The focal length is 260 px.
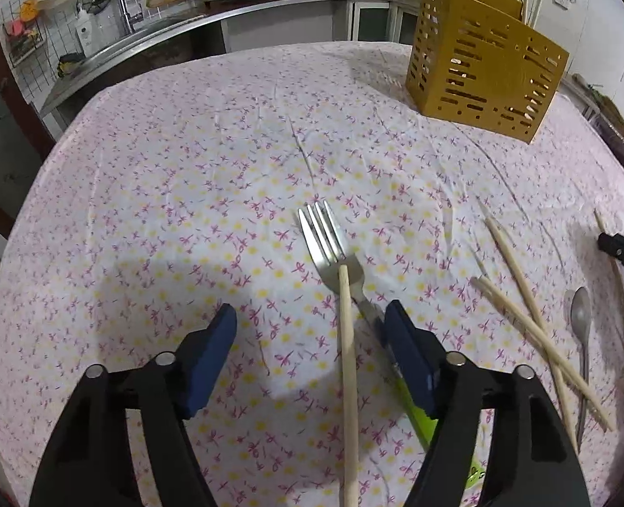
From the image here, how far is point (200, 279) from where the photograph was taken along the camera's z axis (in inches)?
5.26

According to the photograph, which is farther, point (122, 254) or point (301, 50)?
point (301, 50)

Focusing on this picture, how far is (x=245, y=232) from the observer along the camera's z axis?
14.7cm

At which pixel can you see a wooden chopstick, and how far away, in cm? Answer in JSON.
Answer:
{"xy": [348, 375], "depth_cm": 11.4}

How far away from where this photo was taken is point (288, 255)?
0.14 meters

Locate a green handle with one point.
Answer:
[420,413]

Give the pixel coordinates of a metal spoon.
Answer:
(581,323)

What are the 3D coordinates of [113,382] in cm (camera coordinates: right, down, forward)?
(-6.7, 4.5, 6.2)

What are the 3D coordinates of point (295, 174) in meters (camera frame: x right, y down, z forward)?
(-0.011, -0.052, 0.169)

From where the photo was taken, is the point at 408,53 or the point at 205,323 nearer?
the point at 205,323

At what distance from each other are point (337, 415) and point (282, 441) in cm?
2.8

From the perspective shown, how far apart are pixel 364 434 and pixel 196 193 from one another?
0.560 feet

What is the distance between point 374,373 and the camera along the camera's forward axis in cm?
11.4

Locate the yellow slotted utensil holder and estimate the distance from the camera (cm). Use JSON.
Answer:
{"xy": [483, 68], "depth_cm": 15.3}

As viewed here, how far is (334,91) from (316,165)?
0.11 meters

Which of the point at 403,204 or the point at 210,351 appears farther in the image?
the point at 403,204

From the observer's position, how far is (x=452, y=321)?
12.5 centimetres

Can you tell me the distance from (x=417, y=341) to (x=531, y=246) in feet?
0.47

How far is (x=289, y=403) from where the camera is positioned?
0.11 m

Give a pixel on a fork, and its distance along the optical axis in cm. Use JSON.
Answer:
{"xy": [330, 255], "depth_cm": 14.2}

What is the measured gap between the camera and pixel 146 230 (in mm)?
146

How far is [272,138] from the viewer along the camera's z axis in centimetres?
18.6
